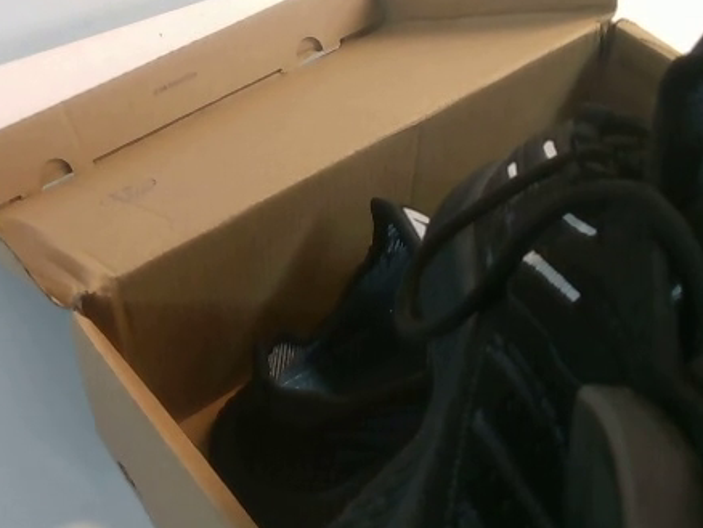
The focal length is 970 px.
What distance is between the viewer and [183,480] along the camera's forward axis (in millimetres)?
349

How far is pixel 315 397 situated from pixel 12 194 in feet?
0.91

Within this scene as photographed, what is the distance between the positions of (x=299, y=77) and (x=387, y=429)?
279 millimetres

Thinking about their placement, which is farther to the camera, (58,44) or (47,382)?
(58,44)

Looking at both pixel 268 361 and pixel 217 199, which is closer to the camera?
pixel 268 361

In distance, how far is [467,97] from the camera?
0.48 meters

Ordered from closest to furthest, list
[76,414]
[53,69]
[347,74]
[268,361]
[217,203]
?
[268,361] < [217,203] < [76,414] < [347,74] < [53,69]

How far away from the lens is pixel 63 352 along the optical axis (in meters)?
0.52

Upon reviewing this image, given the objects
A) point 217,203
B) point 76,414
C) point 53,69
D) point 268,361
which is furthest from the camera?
point 53,69

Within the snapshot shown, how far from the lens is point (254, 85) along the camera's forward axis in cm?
64.3

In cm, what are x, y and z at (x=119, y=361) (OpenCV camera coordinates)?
(-9.0, 3.8, 37.4)

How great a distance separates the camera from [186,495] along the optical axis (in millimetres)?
355

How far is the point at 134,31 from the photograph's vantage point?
27.63 inches

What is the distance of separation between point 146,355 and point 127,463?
0.05m

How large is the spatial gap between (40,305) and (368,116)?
215mm

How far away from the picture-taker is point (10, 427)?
491 millimetres

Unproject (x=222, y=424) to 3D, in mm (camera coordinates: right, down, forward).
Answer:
(-62, 77, 462)

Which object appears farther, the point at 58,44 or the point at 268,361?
the point at 58,44

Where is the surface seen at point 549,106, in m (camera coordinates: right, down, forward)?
(0.106, -0.085, 0.531)

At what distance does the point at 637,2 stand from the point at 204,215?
45.2cm

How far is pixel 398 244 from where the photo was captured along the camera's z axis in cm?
43.9

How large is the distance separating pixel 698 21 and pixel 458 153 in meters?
0.32

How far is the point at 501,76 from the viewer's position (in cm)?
48.6
